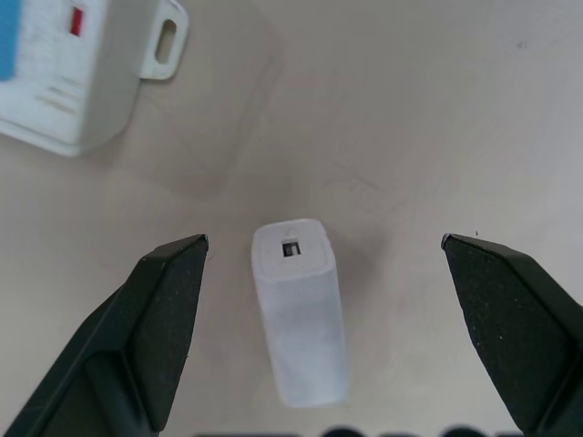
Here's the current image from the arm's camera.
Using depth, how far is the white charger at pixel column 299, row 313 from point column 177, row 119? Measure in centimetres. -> approx. 6.5 centimeters
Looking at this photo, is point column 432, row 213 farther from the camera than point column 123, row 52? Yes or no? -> yes
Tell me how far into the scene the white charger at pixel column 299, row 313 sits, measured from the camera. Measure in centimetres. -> approx. 10.1 centimeters
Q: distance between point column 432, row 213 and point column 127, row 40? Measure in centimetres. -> approx. 10.2 centimeters
